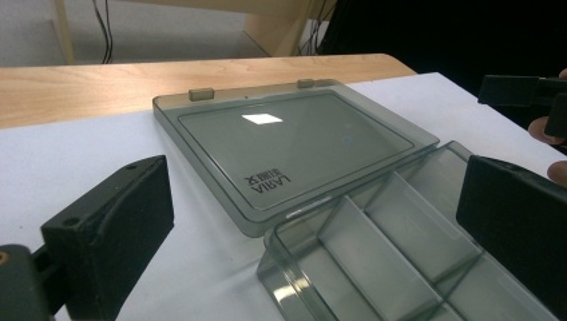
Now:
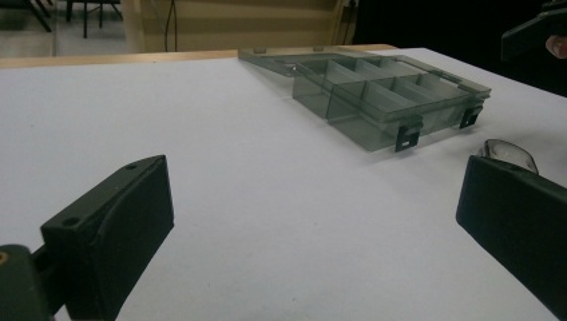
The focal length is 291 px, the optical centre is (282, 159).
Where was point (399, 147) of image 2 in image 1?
out of view
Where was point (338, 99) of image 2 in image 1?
out of view
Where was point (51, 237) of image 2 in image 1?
on the gripper
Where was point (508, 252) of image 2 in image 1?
on the gripper
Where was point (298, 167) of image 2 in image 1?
out of view
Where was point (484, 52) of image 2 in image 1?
[483, 65]
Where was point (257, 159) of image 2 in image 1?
out of view
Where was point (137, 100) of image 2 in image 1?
out of view
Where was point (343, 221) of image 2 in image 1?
out of view
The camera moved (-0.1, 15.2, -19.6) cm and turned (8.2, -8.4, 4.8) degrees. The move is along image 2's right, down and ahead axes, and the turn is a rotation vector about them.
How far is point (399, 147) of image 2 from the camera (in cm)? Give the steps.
In image 1: out of view, so can't triangulate
Estimated depth ~ 26.4 cm
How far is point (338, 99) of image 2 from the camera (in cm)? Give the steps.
In image 1: out of view, so can't triangulate
Estimated depth ~ 27.5 cm
